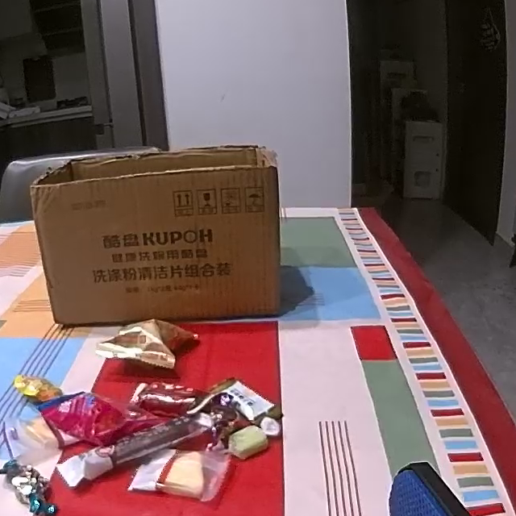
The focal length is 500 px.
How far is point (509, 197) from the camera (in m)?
2.27
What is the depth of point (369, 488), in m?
0.29
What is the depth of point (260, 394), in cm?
38.8
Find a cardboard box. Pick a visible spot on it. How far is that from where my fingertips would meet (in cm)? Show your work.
Where the fingertips would meet: pixel (190, 454), depth ≈ 12.9 cm
Cardboard box: pixel (172, 236), depth ≈ 45.7 cm
Ahead = object depth − fingertip depth = 45.7 − 12.9 = 32.8 cm
Right of the fingertips ≈ -1.4 cm
Down from the fingertips ≈ -11.1 cm
Straight-line distance = √(ahead² + right² + down²) = √(32.8² + (-1.4)² + (-11.1)²) = 34.7 cm
